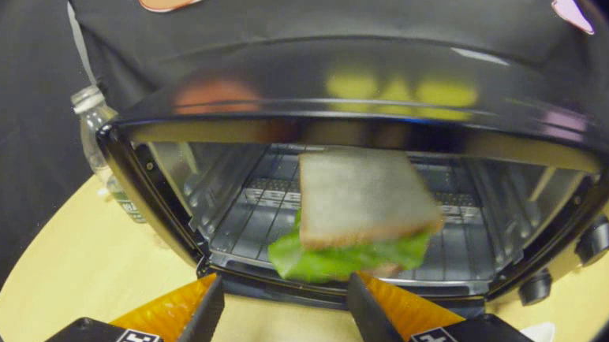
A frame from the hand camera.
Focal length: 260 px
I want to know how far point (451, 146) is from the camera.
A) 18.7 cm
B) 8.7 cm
B) 8.7 cm
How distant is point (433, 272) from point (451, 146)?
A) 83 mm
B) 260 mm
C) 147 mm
C) 147 mm
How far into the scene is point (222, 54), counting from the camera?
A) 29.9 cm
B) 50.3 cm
B) 50.3 cm
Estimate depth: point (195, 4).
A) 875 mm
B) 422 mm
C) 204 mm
B) 422 mm
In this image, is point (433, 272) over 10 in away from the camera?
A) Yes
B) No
B) No
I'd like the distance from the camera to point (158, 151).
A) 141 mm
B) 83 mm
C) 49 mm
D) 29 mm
A) 141 mm
